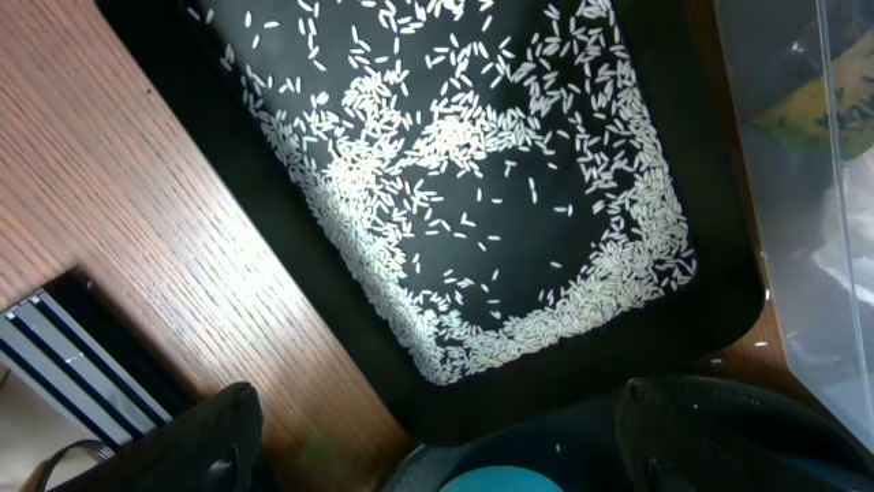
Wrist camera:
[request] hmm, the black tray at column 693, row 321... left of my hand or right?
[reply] Right
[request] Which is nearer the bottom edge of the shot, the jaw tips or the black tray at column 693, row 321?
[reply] The jaw tips
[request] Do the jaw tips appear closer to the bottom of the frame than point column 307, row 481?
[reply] No
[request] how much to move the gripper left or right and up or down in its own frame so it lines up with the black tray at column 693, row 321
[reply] Right by 13.0 cm / down by 6.2 cm
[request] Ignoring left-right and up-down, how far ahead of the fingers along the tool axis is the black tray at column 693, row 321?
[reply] 11.6 cm
